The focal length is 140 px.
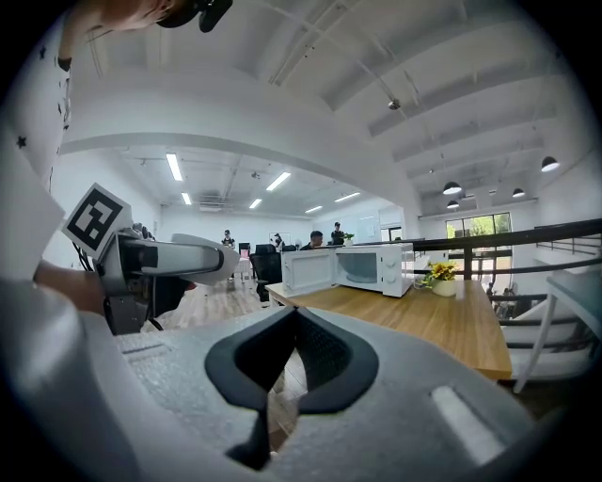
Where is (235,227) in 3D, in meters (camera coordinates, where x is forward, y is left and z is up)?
(5.358, 2.551, 0.460)

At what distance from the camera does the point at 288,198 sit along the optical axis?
18.548ft

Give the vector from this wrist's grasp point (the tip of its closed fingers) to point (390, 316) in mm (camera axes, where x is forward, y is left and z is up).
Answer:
(331, -344, -236)

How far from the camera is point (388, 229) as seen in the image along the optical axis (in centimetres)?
476.2

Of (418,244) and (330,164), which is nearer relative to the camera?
(418,244)

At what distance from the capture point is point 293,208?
5649 millimetres

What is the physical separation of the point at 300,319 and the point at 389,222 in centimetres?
567.5

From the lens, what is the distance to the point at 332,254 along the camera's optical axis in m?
0.917

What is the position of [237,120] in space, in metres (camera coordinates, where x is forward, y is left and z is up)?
(1.273, 0.715, 1.363)

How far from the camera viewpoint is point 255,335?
0.216 feet

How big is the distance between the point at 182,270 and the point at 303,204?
5.713 m

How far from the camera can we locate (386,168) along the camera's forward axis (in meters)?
3.205

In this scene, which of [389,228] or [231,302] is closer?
[231,302]

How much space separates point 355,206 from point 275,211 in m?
3.188

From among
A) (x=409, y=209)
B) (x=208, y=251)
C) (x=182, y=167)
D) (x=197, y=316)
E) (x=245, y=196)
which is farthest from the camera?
(x=245, y=196)

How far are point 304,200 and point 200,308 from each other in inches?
193.58

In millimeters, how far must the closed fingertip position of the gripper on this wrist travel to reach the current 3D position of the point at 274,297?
889

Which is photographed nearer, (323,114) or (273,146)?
(273,146)

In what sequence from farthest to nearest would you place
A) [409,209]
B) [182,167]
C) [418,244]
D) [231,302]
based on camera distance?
[409,209] → [182,167] → [231,302] → [418,244]

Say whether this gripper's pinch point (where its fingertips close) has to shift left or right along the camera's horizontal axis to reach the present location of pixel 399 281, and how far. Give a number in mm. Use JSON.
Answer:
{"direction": "right", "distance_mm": 465}

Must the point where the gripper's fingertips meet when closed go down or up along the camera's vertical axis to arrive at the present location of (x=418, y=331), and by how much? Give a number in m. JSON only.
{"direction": "down", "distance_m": 0.231}

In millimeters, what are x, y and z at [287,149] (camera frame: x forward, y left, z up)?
(1614, 158, 1127)

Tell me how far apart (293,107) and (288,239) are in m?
4.285

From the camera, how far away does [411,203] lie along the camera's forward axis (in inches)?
163.40

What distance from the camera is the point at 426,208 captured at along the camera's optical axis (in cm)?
457.6

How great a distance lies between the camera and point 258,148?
57.05 inches

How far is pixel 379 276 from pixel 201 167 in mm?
4618
